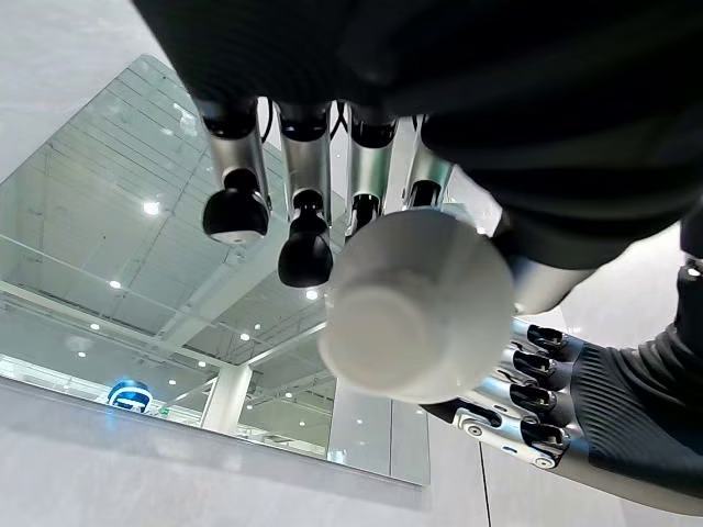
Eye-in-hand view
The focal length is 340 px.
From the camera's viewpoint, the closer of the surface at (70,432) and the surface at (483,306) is the surface at (483,306).
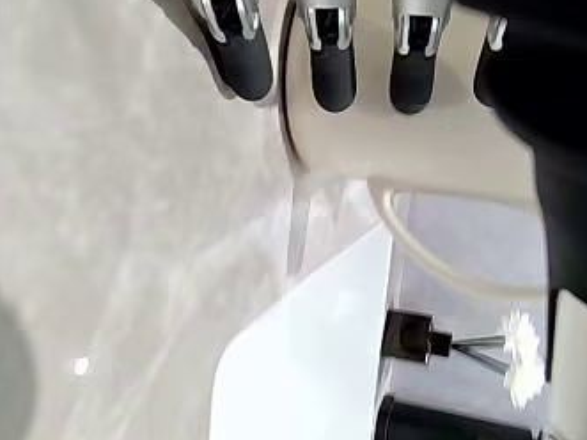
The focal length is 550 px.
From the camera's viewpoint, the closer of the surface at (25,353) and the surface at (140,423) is the surface at (25,353).
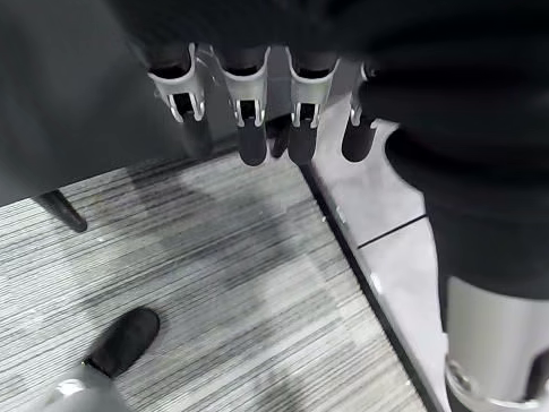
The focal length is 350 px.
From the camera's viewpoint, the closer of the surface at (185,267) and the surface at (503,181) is the surface at (503,181).
